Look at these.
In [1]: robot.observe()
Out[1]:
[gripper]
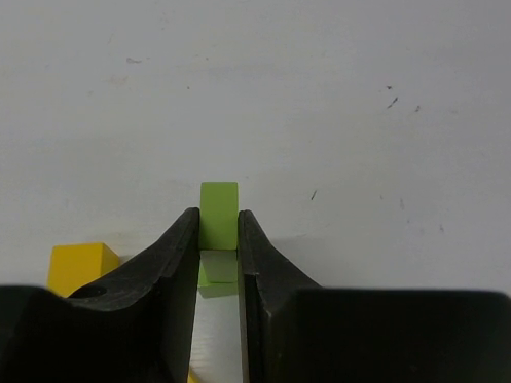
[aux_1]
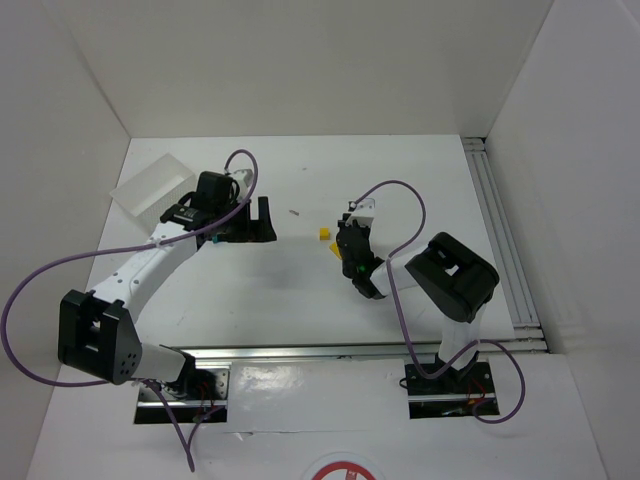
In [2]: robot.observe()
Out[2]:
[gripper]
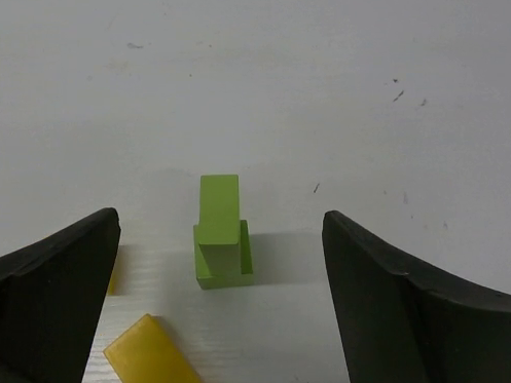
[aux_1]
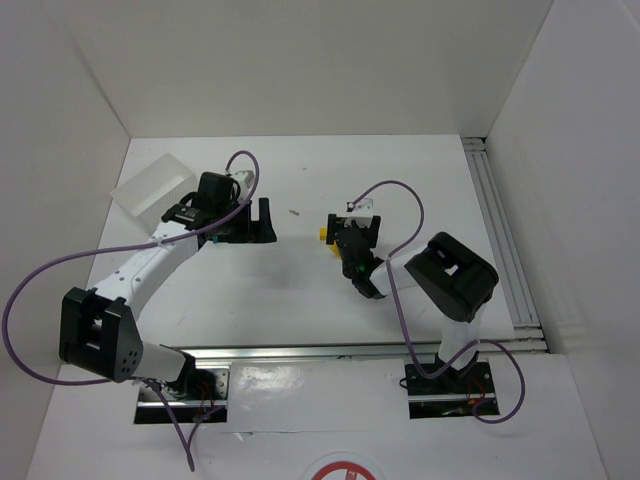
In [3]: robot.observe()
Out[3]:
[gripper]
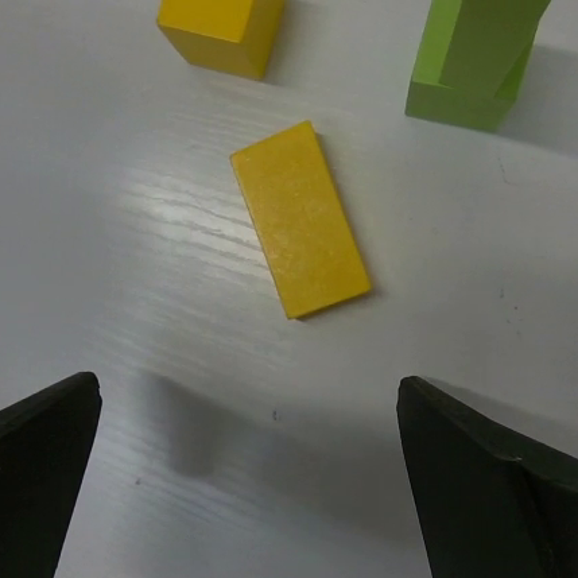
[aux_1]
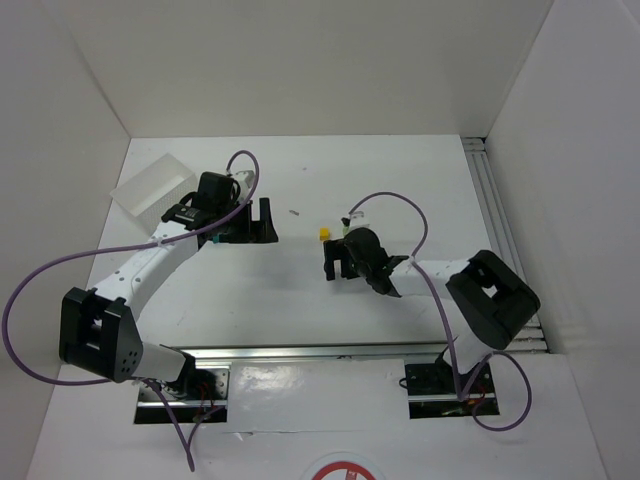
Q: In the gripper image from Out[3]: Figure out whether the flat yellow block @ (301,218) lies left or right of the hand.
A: Right, as far as I can tell.
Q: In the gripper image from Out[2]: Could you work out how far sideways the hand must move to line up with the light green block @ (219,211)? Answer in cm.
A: For the light green block @ (219,211): 0.1 cm to the right.
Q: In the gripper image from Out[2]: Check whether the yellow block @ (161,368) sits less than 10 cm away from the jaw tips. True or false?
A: True.
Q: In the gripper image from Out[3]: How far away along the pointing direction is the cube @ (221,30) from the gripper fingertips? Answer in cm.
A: About 6.1 cm, forward only.
